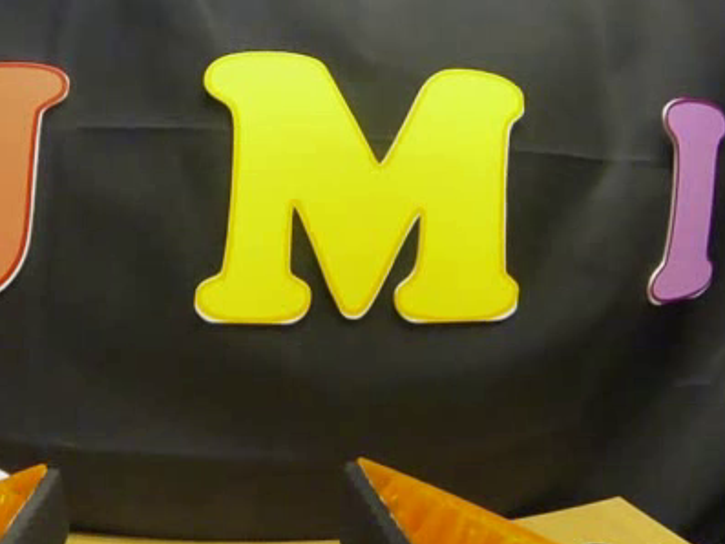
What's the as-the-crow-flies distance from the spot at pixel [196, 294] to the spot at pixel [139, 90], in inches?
9.4in.
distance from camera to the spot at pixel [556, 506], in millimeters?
738mm.
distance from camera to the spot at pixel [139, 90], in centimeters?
52.1cm.
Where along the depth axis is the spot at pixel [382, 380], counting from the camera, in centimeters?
59.4cm.
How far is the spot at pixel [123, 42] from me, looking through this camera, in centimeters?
51.8cm.
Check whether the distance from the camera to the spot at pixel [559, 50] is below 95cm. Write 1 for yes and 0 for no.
1
